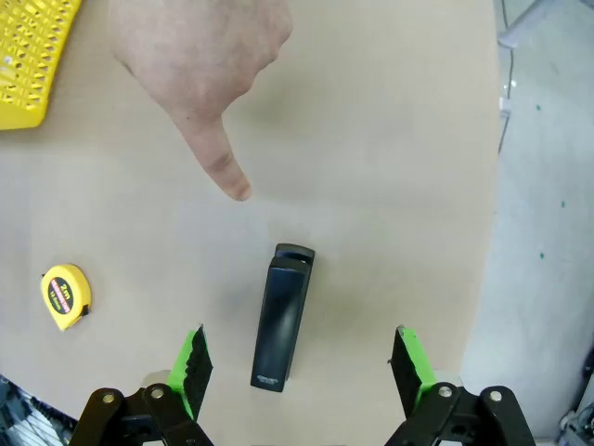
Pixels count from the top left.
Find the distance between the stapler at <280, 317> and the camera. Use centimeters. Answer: 23.5 cm
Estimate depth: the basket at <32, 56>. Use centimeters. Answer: 23.3 cm
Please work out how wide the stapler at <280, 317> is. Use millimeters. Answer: 29 mm
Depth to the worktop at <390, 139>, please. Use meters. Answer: 0.270 m
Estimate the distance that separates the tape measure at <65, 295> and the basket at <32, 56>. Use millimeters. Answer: 252 mm
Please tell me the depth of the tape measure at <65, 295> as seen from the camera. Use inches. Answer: 11.0 in
